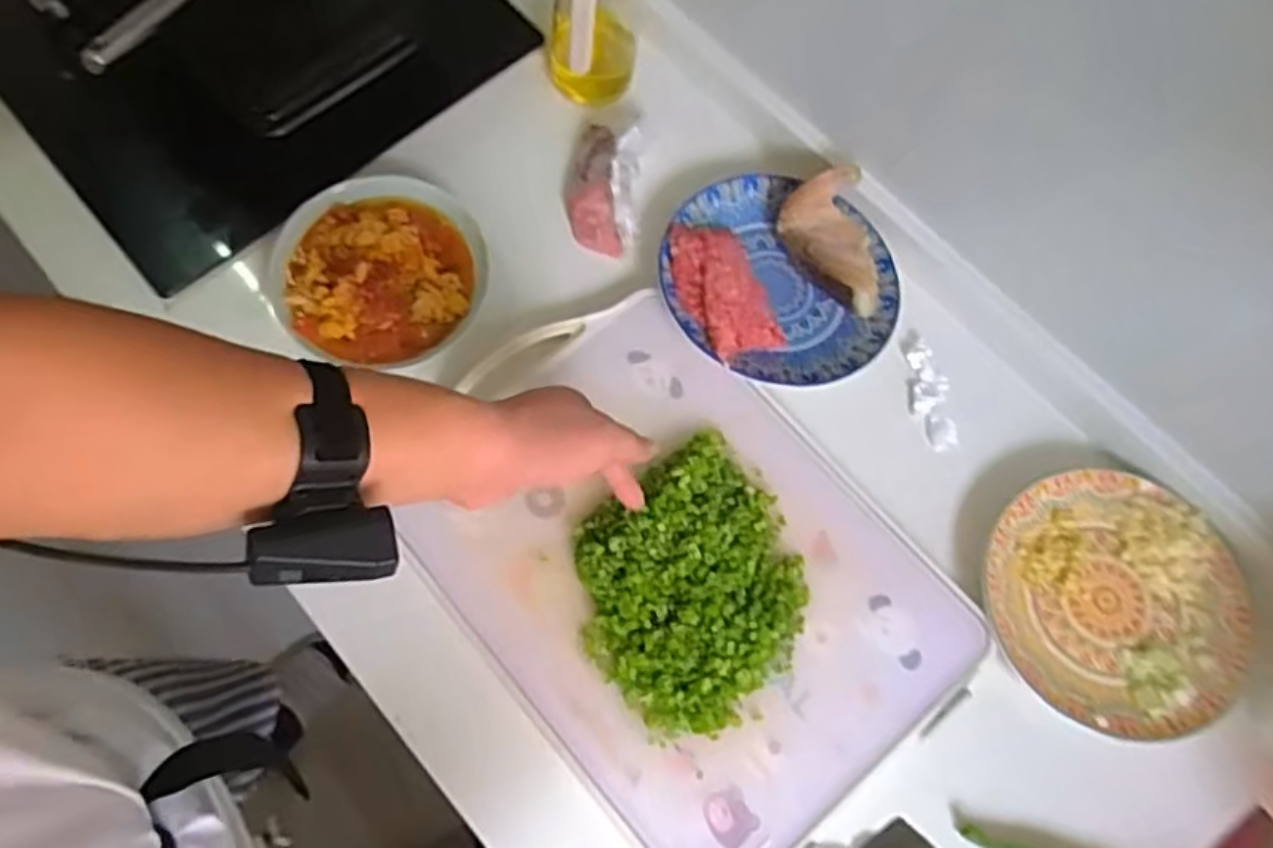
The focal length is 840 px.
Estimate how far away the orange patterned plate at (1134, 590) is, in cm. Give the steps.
Opposite edges: (1120, 471), (1120, 740)
Physical size ≈ 21.3 cm
Size in the image = 740 − 471 = 269 px
Depth = focal length × physical size ÷ size in the image = 840 × 21.3 ÷ 269 = 66.5 cm
